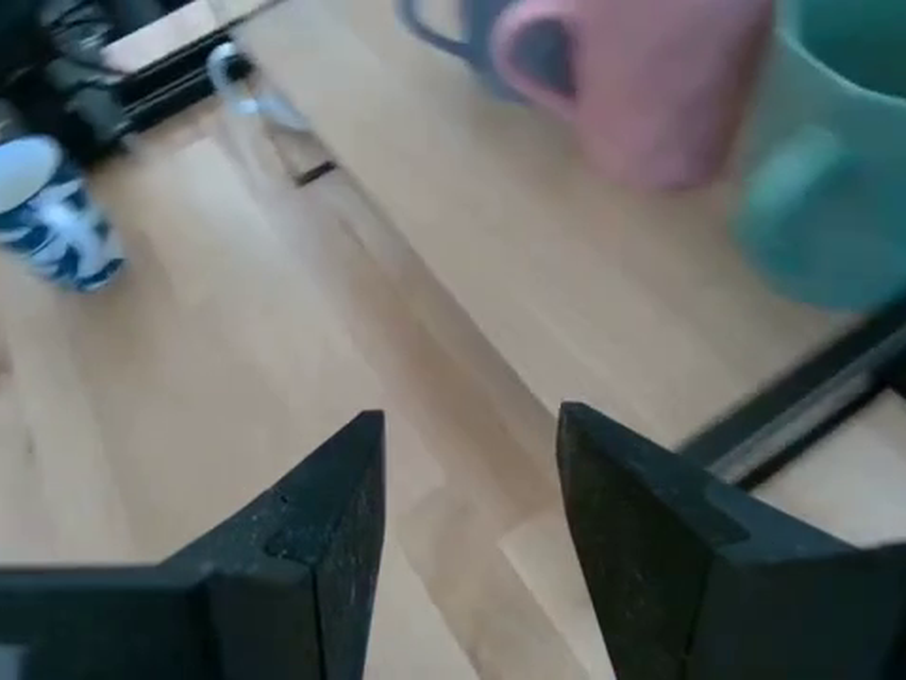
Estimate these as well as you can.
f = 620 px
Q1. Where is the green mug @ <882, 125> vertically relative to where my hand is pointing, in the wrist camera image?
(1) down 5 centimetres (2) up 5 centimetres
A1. (2)

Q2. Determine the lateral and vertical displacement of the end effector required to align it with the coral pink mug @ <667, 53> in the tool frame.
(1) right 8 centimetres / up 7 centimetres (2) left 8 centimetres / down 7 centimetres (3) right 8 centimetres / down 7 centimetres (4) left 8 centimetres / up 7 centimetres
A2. (1)

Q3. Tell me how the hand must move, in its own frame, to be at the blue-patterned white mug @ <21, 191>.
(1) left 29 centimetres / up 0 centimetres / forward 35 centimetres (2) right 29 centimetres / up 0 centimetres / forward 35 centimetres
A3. (1)

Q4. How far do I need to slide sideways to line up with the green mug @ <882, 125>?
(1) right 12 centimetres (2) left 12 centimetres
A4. (1)

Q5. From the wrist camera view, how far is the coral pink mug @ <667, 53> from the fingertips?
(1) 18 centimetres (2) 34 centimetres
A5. (1)

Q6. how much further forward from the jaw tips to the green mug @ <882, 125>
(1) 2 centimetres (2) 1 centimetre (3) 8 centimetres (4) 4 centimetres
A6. (3)

